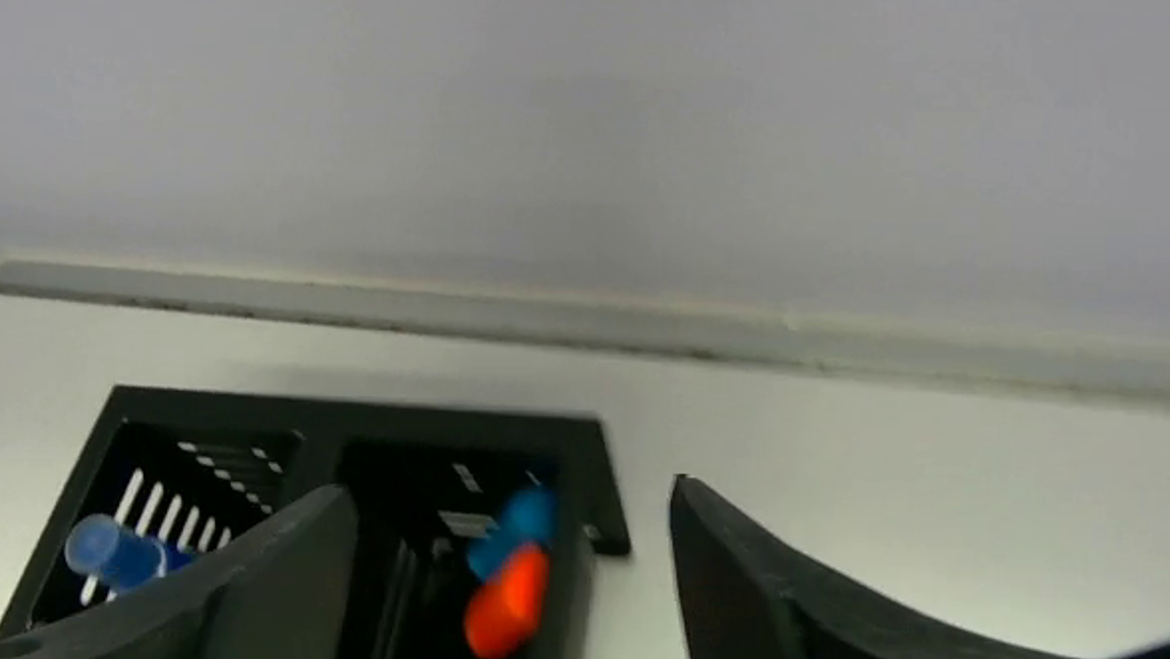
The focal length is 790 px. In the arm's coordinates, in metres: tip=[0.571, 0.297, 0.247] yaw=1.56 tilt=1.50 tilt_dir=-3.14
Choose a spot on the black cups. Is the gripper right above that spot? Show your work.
Black cups: at (394, 419)
Going straight down, the gripper lands at: (576, 651)
Error right in the image ≈ -0.057 m
Error up in the image ≈ 0.079 m
Image right, in the arm's axes = (cos(yaw), sin(yaw)) = (cos(1.56), sin(1.56)) = (0.011, 1.000)
Image up, in the arm's axes = (-sin(yaw), cos(yaw)) = (-1.000, 0.011)
Move = error right · image right + error up · image up = -0.057 · (0.011, 1.000) + 0.079 · (-1.000, 0.011) = (-0.080, -0.056) m
Target = tip + move = (0.571, 0.297) + (-0.080, -0.056) = (0.491, 0.241) m
Distance to move = √((-0.080)² + (-0.056)²) = 0.098 m
Lined up (within 0.02 m)? 0.098 ≥ 0.02, so no
